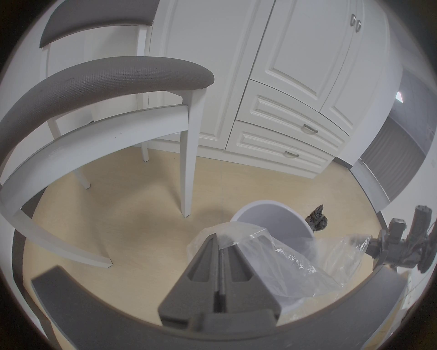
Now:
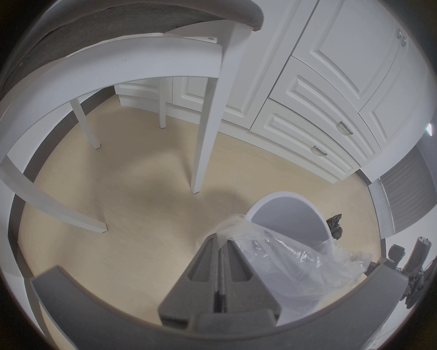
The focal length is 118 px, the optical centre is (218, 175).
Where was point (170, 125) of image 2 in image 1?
[153, 158]
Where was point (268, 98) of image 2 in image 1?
[236, 120]
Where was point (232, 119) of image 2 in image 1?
[207, 144]
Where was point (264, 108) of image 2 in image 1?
[233, 129]
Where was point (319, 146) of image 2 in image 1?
[290, 150]
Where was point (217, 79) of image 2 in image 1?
[187, 131]
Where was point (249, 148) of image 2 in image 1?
[228, 166]
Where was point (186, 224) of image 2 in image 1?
[184, 245]
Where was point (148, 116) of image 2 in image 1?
[131, 151]
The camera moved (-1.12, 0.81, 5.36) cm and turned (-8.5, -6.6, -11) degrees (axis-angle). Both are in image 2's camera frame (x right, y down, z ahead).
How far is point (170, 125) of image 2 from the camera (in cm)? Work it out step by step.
In image 1: (153, 158)
Lens distortion: too large to triangulate
Depth by eye ≈ 54.4 cm
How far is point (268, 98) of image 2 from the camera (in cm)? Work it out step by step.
In image 1: (236, 120)
Lens distortion: too large to triangulate
Depth by eye ≈ 39.5 cm
